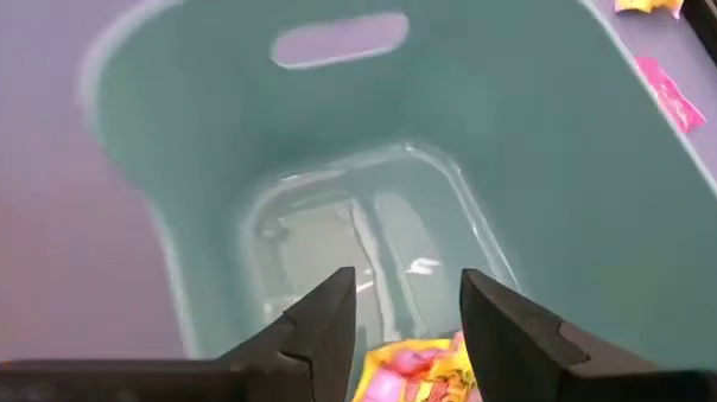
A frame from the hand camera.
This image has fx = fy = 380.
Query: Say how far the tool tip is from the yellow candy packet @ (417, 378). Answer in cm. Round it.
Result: The fingertips are 9 centimeters from the yellow candy packet @ (417, 378).
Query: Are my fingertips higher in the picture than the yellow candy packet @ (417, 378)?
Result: Yes.
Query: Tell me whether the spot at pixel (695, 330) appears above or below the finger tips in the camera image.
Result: In the camera image, the spot at pixel (695, 330) is below the finger tips.
